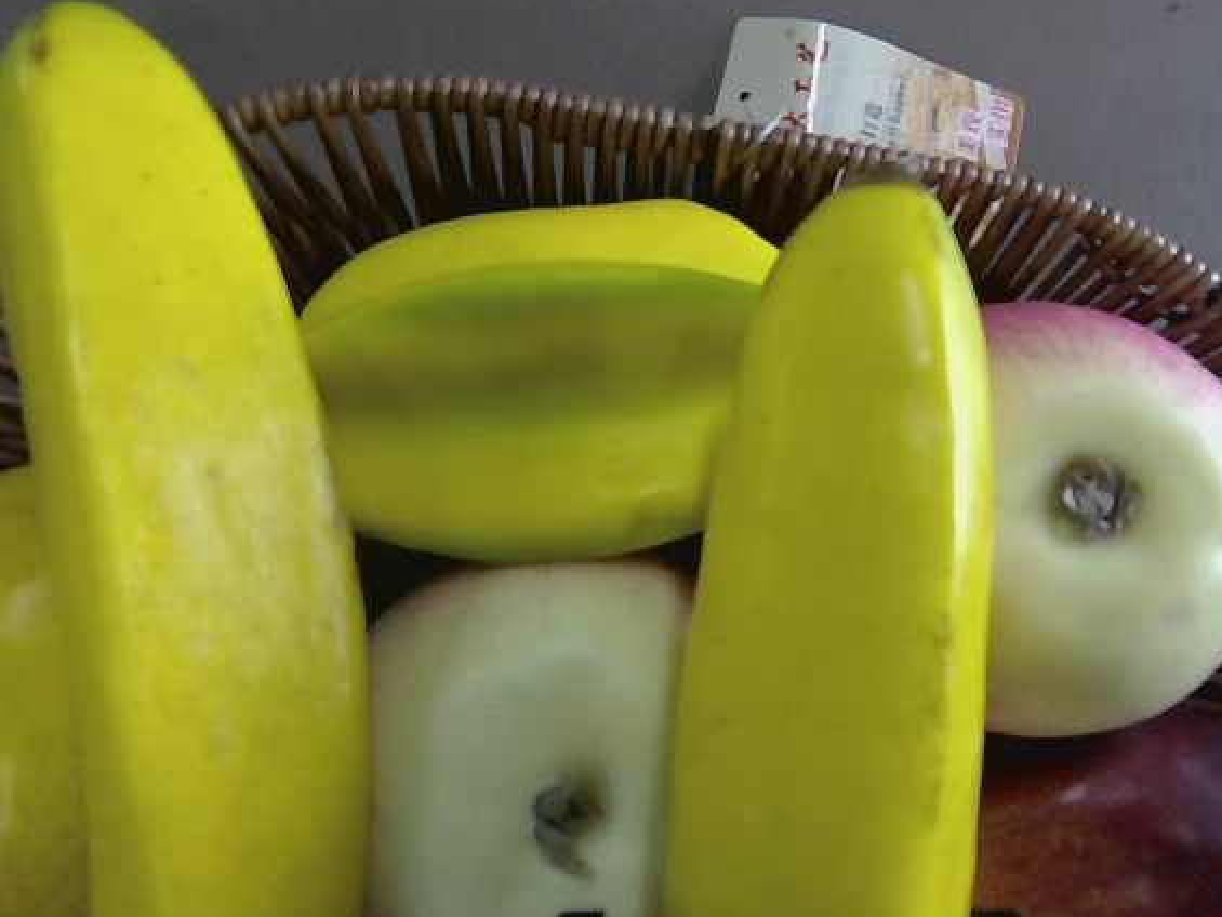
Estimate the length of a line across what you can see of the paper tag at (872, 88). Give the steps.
Real size ≈ 7.2 cm
Edge pixels: (727, 62), (1021, 115)
Size in the image = √((1021 − 727)² + (115 − 62)²) = 299 px
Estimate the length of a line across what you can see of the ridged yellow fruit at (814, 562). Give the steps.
Real size ≈ 3.7 cm
Edge pixels: (703, 557), (986, 570)
Size in the image = √((986 − 703)² + (570 − 557)²) = 283 px
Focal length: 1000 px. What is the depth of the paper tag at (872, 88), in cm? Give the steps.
Distance from the camera = focal length × real size ÷ size in the image = 1000 × 7.2 ÷ 299 = 24.1 cm
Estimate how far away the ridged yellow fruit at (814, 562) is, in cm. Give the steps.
Distance from the camera = focal length × real size ÷ size in the image = 1000 × 3.7 ÷ 283 = 13.1 cm
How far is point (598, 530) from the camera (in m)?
0.162
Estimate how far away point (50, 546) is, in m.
0.134
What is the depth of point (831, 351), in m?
0.135
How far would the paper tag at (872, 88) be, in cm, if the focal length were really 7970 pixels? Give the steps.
Distance from the camera = focal length × real size ÷ size in the image = 7970 × 7.2 ÷ 299 = 191.9 cm
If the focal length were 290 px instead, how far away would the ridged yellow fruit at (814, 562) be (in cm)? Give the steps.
Distance from the camera = focal length × real size ÷ size in the image = 290 × 3.7 ÷ 283 = 3.8 cm
